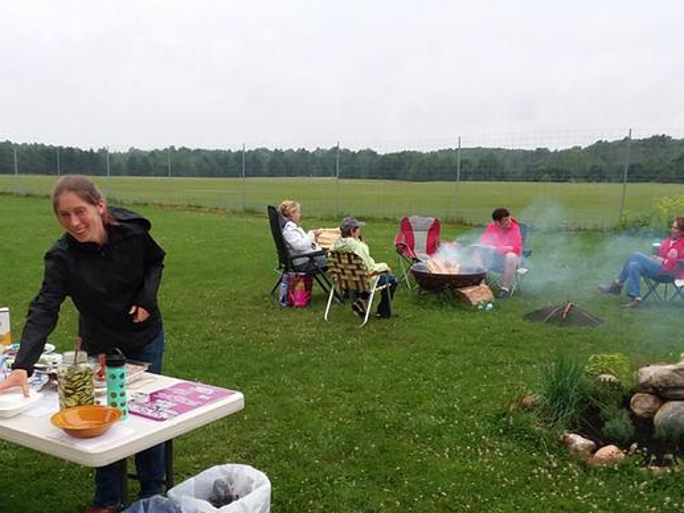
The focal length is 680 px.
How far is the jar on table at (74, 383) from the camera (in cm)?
236.9
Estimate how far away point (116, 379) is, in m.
2.406
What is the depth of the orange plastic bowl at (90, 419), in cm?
227.1
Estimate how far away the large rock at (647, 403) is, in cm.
395.1
